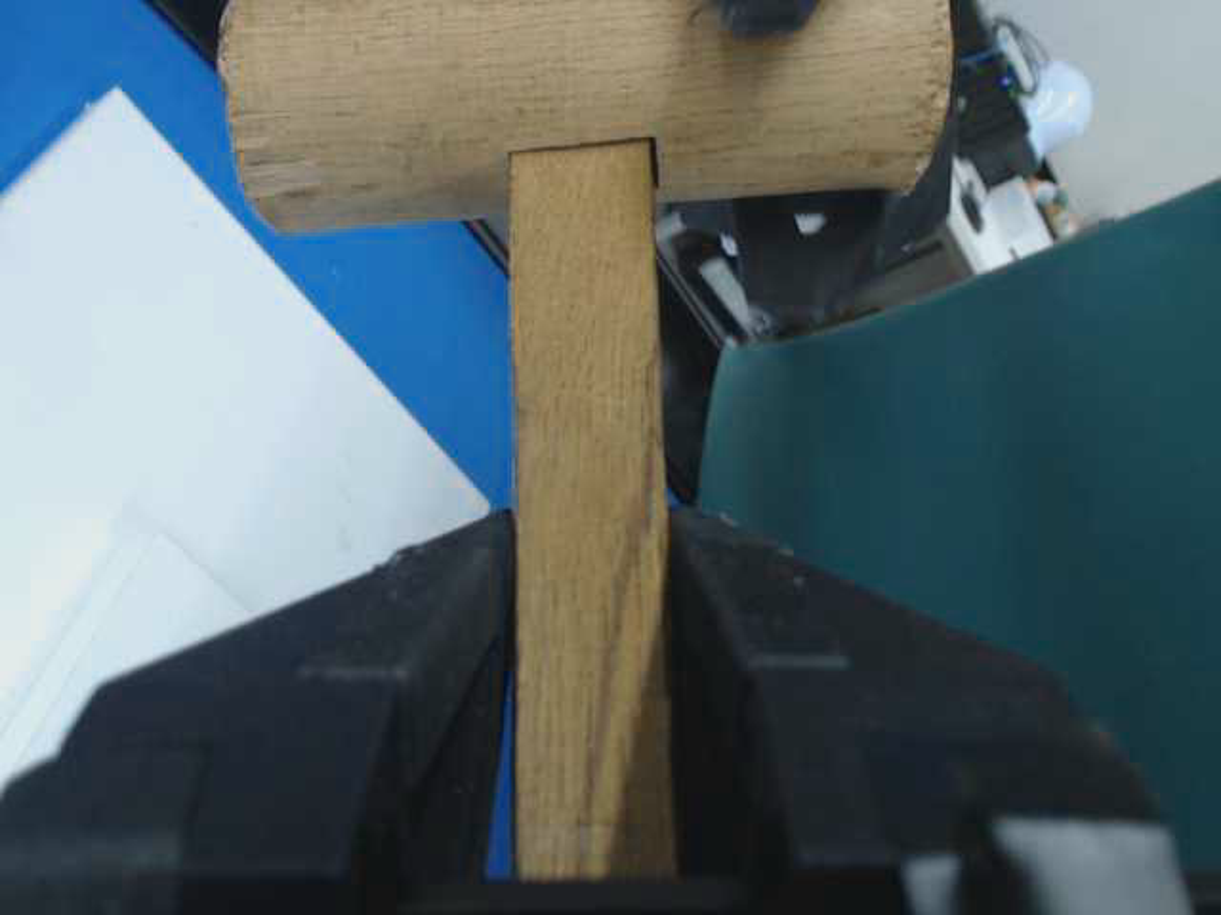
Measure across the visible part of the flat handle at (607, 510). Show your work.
Actual size ≈ 1.7 cm
Opposite edges: (518, 512), (667, 509)
Size in the image = √((667 - 518)² + (512 - 509)²) = 149 px
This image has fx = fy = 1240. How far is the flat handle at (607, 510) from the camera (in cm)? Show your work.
Depth = focal length × actual size / size in the image = 1240 × 1.7 / 149 = 14.1 cm
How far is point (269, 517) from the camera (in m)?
0.42
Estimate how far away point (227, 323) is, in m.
0.44
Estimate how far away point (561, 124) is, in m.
0.15
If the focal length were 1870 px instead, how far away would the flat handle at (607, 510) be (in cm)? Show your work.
Depth = focal length × actual size / size in the image = 1870 × 1.7 / 149 = 21.3 cm
